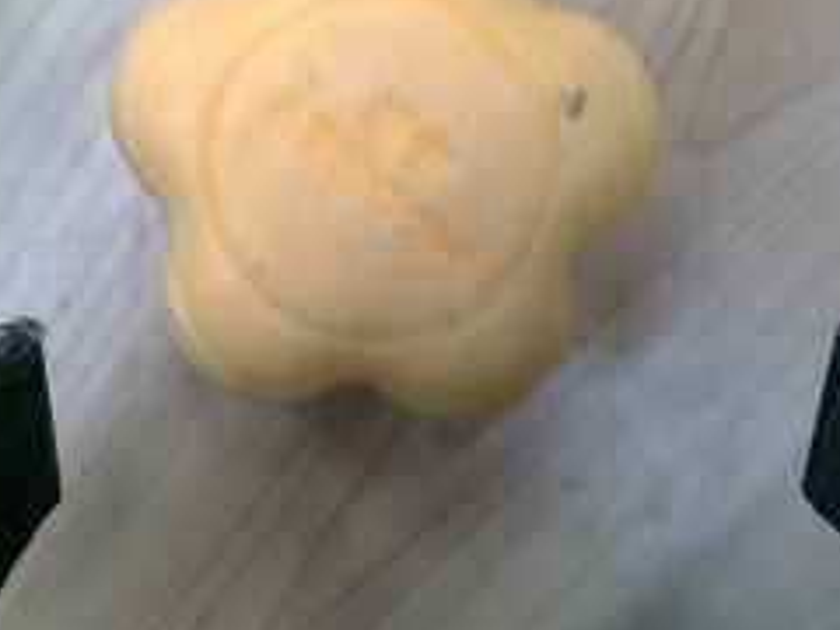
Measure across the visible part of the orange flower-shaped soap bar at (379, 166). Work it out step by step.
Real span ≈ 6.1 cm
Opposite edges: (131, 166), (652, 166)
Apparent span = 652 - 131 = 521 px
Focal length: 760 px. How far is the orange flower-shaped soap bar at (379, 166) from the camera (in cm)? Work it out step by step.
Distance = focal length * real span / apparent span = 760 * 6.1 / 521 = 8.9 cm
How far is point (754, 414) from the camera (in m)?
0.12
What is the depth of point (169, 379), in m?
0.12
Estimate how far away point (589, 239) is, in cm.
9.0
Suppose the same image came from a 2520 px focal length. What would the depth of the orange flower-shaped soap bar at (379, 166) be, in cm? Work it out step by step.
Distance = focal length * real span / apparent span = 2520 * 6.1 / 521 = 29.5 cm
